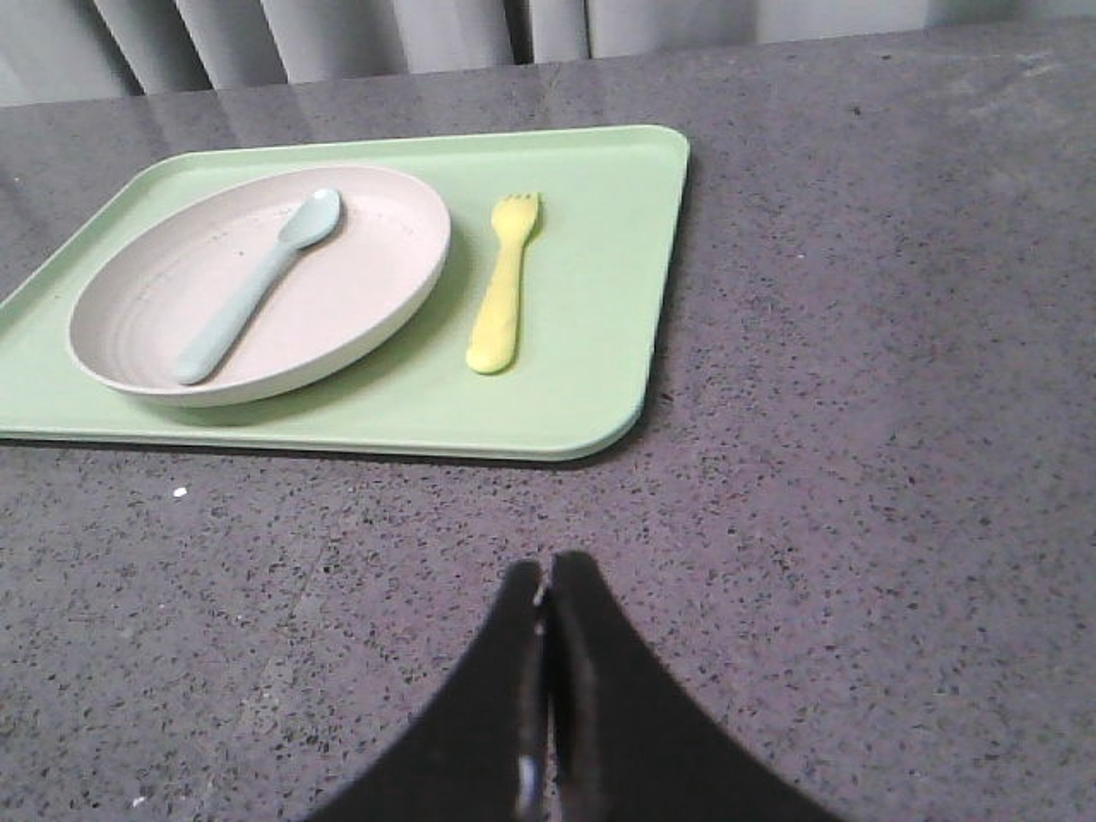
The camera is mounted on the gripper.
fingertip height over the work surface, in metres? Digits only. 0.147
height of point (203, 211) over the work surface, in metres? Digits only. 0.023
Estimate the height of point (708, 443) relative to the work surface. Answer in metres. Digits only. 0.000
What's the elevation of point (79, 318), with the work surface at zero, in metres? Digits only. 0.027
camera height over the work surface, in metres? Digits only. 0.249
